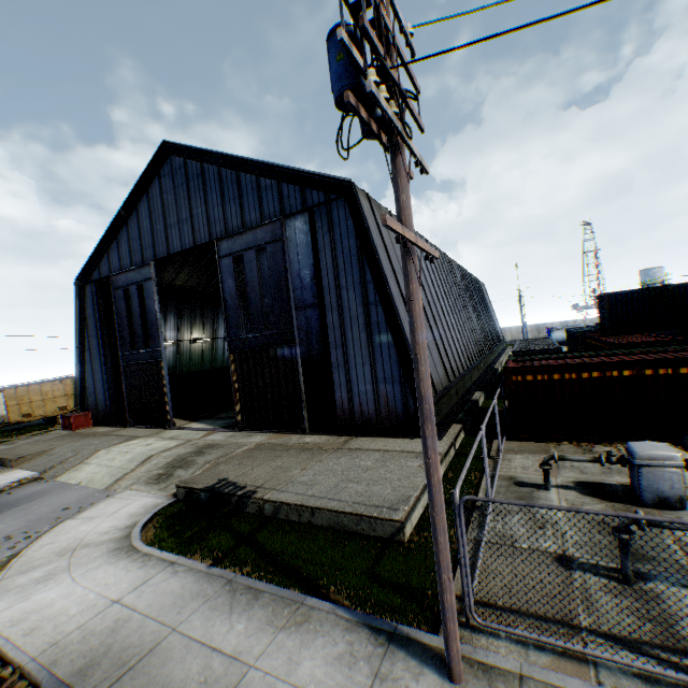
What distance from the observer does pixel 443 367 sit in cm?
1747

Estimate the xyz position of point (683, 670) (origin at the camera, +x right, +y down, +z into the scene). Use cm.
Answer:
(447, 430, 453)

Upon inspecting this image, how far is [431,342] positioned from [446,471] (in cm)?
698

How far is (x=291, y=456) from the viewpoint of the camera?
1354 centimetres

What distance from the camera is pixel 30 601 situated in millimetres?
7406

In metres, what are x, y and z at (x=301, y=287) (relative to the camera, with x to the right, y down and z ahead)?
(-2.03, -2.70, 16.45)

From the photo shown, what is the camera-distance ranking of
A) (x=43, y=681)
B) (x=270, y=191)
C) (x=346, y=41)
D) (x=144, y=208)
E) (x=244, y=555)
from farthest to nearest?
(x=144, y=208) → (x=270, y=191) → (x=244, y=555) → (x=43, y=681) → (x=346, y=41)

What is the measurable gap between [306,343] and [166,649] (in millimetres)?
11977

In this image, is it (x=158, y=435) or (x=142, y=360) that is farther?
(x=142, y=360)

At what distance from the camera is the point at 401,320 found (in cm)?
1385

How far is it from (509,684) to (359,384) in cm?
1120

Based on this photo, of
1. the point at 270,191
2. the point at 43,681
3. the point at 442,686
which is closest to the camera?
the point at 442,686

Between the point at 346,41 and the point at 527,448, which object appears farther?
the point at 527,448

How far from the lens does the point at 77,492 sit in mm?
14180

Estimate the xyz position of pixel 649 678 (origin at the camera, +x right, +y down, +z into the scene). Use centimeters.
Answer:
(398, 435, 447)

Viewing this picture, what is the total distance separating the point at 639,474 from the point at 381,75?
33.2 feet

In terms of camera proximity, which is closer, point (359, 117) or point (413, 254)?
point (359, 117)

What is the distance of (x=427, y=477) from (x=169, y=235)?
21.5 meters

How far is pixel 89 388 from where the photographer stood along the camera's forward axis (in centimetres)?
2622

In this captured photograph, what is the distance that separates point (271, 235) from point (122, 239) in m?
13.0

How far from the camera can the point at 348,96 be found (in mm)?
3684

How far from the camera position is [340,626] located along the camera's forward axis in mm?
5852

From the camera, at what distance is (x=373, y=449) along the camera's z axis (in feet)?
43.3
